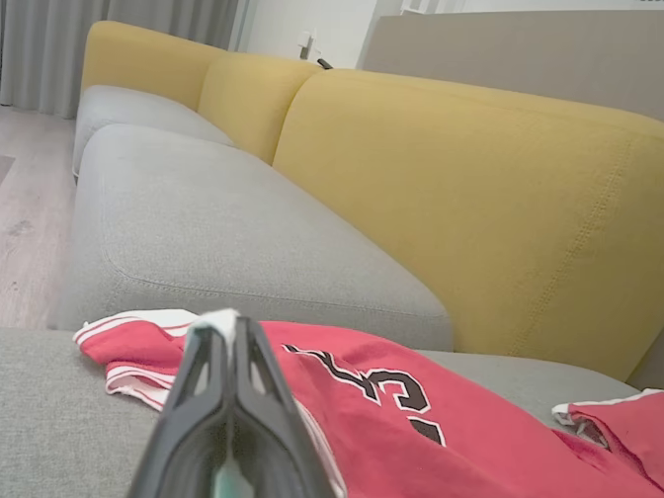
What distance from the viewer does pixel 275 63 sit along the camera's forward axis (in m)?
1.843

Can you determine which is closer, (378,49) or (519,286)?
(519,286)

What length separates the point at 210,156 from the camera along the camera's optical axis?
3.967 ft

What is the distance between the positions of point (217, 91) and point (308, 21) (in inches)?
20.27

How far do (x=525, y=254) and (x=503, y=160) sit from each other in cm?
16.4

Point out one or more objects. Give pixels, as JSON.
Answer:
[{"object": "jersey", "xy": [482, 471]}]

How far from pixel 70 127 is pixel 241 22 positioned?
4.320ft

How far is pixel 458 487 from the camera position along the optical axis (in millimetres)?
263

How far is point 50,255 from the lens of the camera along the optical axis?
3.904ft

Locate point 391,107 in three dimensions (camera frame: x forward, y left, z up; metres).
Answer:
(1.143, -0.124, 0.310)

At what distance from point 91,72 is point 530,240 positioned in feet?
8.415

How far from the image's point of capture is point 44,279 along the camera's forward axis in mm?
1073

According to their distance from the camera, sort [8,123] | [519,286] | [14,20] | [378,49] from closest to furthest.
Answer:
[519,286], [378,49], [8,123], [14,20]

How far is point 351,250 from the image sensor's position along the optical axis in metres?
0.835

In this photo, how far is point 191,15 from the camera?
10.716 ft

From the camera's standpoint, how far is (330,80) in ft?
4.813

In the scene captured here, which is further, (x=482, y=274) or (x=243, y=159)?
(x=243, y=159)

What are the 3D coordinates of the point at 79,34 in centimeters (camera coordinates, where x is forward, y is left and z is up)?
(297.1, 162.0, 141.3)
